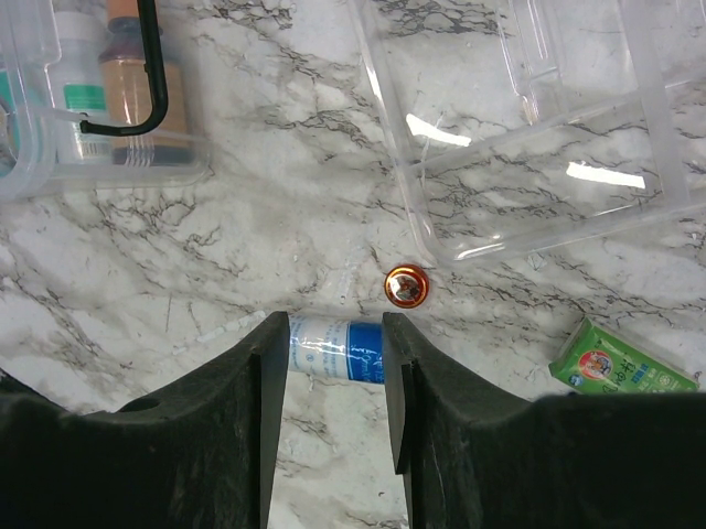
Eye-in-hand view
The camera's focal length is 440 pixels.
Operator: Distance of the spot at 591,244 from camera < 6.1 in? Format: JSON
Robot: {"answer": false}
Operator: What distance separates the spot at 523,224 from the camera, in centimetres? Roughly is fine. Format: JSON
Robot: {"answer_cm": 23}
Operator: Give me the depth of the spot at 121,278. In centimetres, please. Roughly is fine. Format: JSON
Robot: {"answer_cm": 33}
